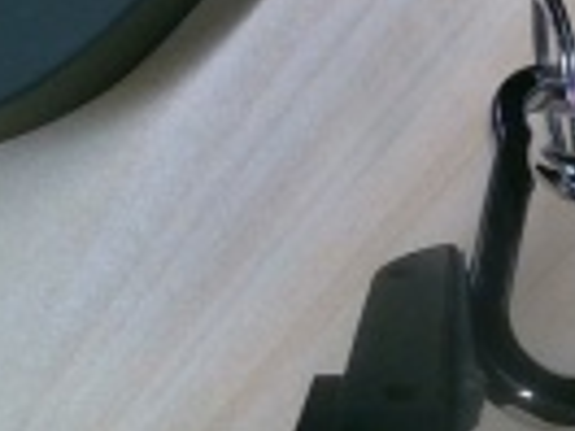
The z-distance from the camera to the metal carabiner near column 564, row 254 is 17 cm.
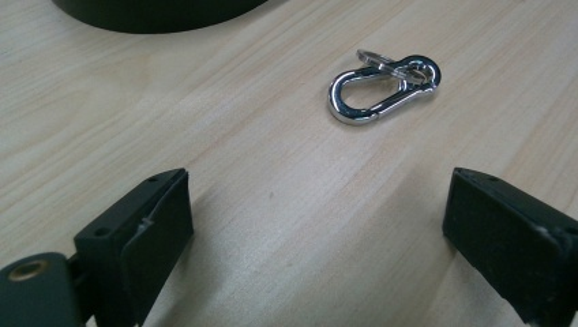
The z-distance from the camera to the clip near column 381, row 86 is 13 cm.
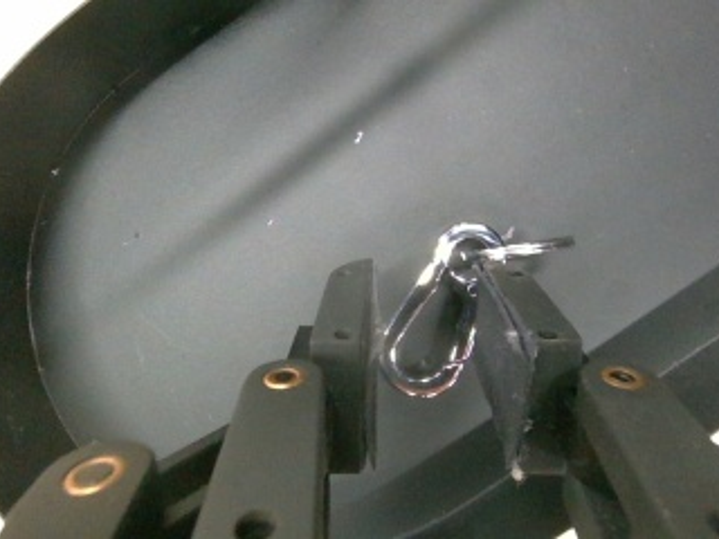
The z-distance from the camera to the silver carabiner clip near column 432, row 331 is 13 cm.
